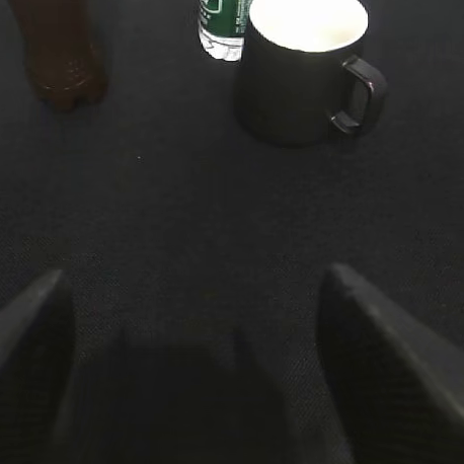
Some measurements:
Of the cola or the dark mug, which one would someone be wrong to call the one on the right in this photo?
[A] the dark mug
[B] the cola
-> [B]
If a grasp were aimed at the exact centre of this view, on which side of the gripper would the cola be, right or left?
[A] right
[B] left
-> [B]
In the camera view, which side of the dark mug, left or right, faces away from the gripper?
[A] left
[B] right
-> [B]
